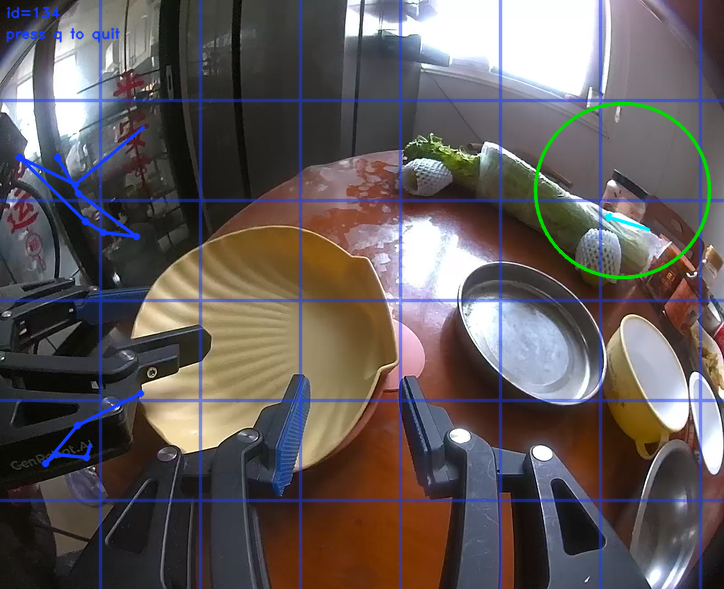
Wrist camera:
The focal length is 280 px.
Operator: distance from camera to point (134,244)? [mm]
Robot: Approx. 952 millimeters.
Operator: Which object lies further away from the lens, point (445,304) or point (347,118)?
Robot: Point (347,118).
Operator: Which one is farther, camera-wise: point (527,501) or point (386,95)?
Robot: Point (386,95).
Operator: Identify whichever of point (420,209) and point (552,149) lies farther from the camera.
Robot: Point (552,149).
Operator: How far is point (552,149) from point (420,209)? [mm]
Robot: Approx. 1142 millimeters.
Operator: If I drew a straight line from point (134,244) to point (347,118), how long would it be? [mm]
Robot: Approx. 1059 millimeters.
